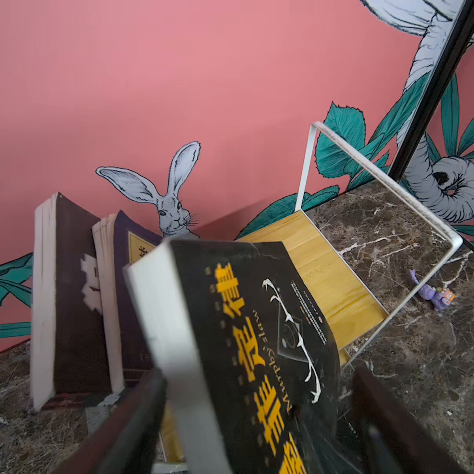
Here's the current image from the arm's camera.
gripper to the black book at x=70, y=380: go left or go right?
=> left
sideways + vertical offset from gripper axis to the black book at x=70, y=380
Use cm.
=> 9.2 cm to the left / 3.3 cm down
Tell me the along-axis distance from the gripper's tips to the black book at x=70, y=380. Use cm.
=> 2.3 cm
